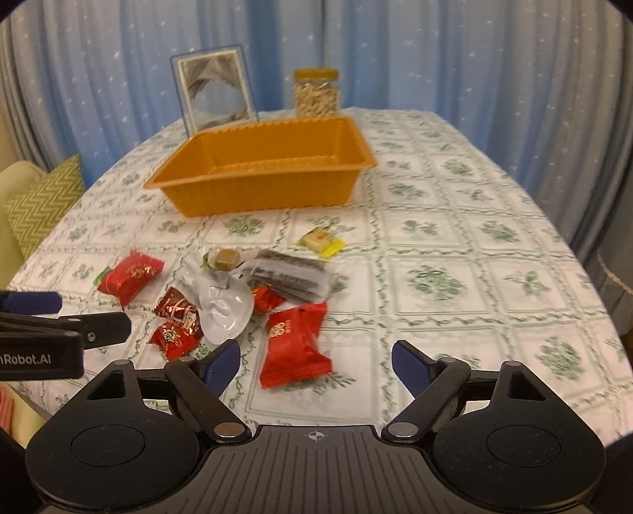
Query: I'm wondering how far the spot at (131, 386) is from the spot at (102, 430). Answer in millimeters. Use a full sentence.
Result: The 3D distance between the spot at (102, 430) and the spot at (131, 386) comes to 21 mm.
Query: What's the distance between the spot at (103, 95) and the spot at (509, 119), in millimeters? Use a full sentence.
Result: The distance separating the spot at (103, 95) and the spot at (509, 119) is roughly 1450 mm.
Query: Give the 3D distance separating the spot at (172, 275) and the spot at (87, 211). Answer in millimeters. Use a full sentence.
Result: The estimated distance from the spot at (87, 211) to the spot at (172, 275) is 321 mm.
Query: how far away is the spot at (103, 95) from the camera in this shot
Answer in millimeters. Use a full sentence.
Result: The z-distance from the camera to the spot at (103, 95) is 756 mm.
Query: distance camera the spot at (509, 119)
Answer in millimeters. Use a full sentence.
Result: The spot at (509, 119) has a depth from the camera of 709 mm.
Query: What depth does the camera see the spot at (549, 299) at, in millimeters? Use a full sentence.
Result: From the viewpoint of this photo, the spot at (549, 299) is 217 mm away.
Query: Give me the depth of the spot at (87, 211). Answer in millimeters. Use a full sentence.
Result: Measured from the camera, the spot at (87, 211) is 412 mm away.
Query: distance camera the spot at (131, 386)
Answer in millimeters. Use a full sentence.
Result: In camera coordinates, the spot at (131, 386) has a depth of 67 mm.
